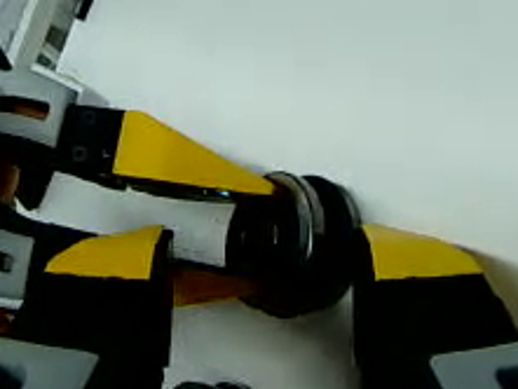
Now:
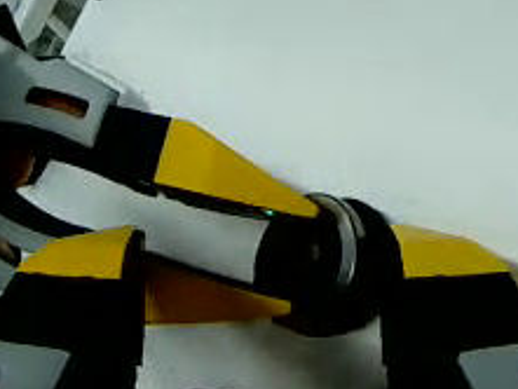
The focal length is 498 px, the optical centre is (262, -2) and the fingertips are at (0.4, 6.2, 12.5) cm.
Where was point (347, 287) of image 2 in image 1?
[307, 261]
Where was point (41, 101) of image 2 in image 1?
[7, 109]
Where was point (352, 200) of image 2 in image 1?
[311, 177]
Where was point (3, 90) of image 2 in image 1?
out of view
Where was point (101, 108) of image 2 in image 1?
[61, 109]
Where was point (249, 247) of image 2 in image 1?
[219, 232]
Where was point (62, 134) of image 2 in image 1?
[29, 138]
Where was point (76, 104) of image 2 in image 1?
[38, 107]
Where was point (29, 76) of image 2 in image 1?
out of view
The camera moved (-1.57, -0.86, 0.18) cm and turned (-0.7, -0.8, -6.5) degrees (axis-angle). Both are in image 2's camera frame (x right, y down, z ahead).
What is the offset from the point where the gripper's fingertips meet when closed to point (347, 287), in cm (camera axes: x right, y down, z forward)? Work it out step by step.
Match in image 1: (307, 261)
Lens distortion: too large to triangulate
Depth by eye ≈ 11.1 cm
Right of the camera ≈ 2.2 cm
Down from the camera ≈ 7.4 cm
From the fingertips = (right, down, depth) - fingertips = (2.2, 7.4, 11.1) - (0.4, 6.2, 12.5) = (1.8, 1.2, -1.4) cm
Between the fingers? maybe
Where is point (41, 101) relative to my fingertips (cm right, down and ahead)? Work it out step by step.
Match in image 1: (7, 109)
Lens distortion: too large to triangulate
Depth by eye ≈ 14.8 cm
Right of the camera ≈ -7.2 cm
Down from the camera ≈ 3.4 cm
From the fingertips = (right, down, depth) - fingertips = (-7.2, 3.4, 14.8) - (0.4, 6.2, 12.5) = (-7.6, -2.8, 2.3) cm
Between the fingers? no
